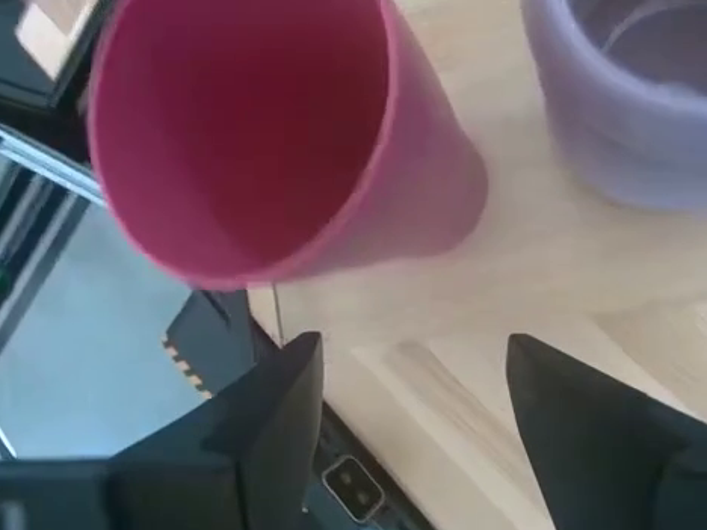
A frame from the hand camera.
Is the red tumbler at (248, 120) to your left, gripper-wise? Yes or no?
yes
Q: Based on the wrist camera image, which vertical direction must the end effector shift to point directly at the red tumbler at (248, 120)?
up
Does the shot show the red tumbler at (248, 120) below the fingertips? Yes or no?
no
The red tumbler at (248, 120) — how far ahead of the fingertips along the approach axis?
0.042 m
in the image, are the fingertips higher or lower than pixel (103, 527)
higher
